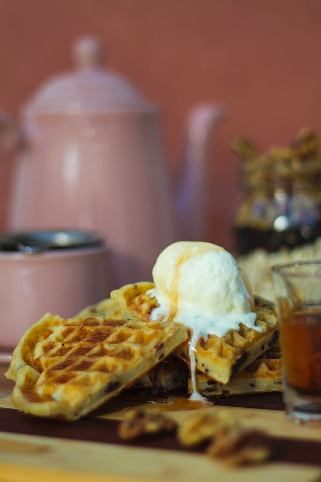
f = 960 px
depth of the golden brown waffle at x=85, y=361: 48.8 cm
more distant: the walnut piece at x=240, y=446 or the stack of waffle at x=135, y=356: the stack of waffle
